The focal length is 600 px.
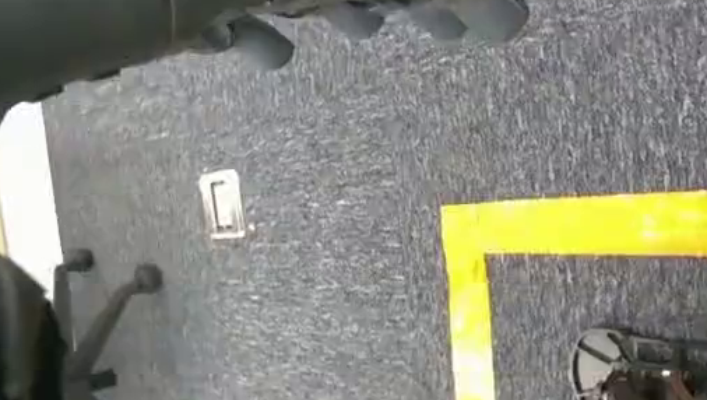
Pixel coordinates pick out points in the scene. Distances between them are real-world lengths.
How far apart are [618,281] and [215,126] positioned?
66.3 centimetres

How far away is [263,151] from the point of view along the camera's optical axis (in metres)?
0.894

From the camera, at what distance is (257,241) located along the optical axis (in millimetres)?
922

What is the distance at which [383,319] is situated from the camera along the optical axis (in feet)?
2.486

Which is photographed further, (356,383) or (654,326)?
(356,383)

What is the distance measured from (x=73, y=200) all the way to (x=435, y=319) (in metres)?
1.023

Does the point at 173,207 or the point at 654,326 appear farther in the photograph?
the point at 173,207

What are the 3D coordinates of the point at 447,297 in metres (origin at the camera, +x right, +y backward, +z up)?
(0.109, -0.684, -0.113)

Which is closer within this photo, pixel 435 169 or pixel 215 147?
pixel 435 169

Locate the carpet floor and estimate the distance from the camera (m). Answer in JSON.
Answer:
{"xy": [643, 67], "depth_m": 0.512}

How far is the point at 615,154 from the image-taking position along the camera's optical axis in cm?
53.6

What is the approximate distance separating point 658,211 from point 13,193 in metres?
1.596

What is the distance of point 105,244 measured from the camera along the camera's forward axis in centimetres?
130.0

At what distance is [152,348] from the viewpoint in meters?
1.200

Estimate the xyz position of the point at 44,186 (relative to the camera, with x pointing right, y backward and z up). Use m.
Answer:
(-0.749, -1.483, 0.030)

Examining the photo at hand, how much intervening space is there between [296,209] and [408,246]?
0.203 m

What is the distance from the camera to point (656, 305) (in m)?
0.521

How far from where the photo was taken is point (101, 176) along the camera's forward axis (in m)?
1.282
